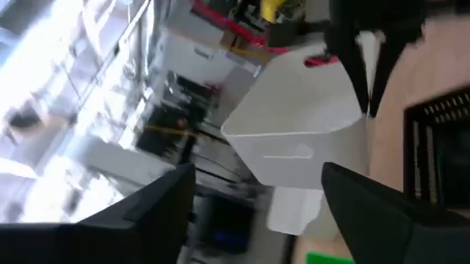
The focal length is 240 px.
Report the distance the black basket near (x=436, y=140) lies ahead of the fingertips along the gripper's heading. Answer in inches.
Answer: 9.1
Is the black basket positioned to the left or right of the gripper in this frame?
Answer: right
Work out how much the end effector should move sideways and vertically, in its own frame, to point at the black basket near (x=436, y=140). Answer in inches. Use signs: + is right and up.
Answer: [11.3, -2.9]
